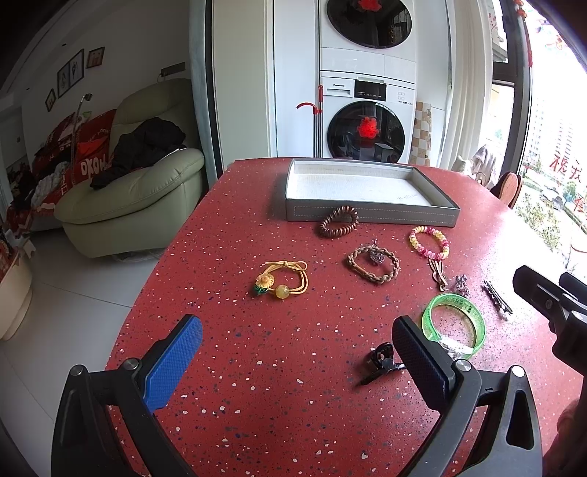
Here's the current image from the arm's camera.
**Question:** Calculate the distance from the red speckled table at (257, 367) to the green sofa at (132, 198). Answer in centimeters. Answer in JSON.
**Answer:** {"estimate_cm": 100.4}

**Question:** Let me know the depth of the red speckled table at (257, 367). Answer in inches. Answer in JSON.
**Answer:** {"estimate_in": 6.5}

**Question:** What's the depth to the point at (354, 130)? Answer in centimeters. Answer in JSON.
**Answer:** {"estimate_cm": 119.6}

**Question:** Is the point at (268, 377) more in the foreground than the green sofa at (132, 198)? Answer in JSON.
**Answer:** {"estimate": true}

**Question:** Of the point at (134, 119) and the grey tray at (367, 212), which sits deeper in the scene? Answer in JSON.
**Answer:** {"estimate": "point at (134, 119)"}

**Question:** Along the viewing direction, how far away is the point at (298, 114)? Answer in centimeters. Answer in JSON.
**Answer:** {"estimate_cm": 119.1}

